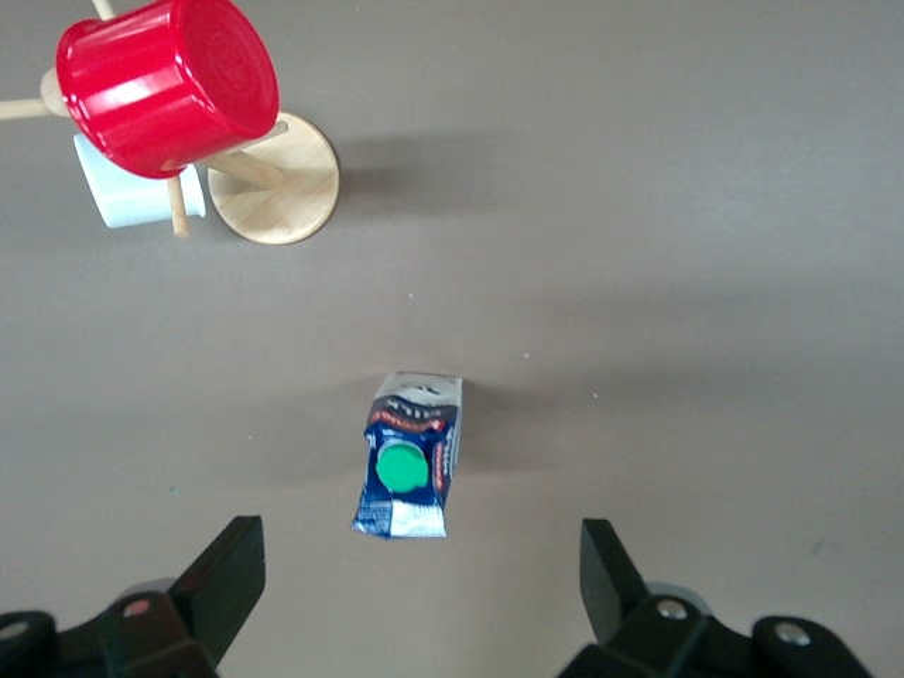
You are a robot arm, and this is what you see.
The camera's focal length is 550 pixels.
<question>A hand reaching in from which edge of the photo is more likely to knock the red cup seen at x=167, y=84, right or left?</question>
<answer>Left</answer>
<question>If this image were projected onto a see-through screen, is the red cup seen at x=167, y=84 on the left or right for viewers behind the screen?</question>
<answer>Right</answer>
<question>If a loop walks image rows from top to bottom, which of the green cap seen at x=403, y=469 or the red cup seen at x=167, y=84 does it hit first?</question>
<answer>The red cup</answer>
